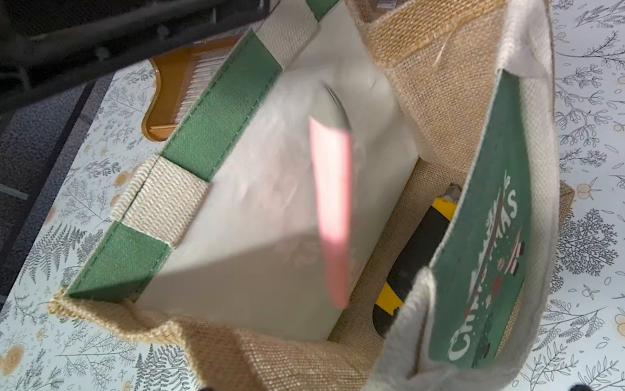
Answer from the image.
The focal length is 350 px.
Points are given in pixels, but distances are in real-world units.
<question>How long would a straight line from pixel <546, 196> to pixel <234, 339> be?</question>
<answer>175 mm</answer>
<question>Let me know whether pixel <546, 196> is farther from the camera than 100 mm.</question>
<answer>yes</answer>
<question>What distance is pixel <606, 314> from the camera at?</question>
<answer>245 mm</answer>
<question>If I'm looking through this camera, how far away is pixel <69, 296>?</question>
<answer>199 mm</answer>
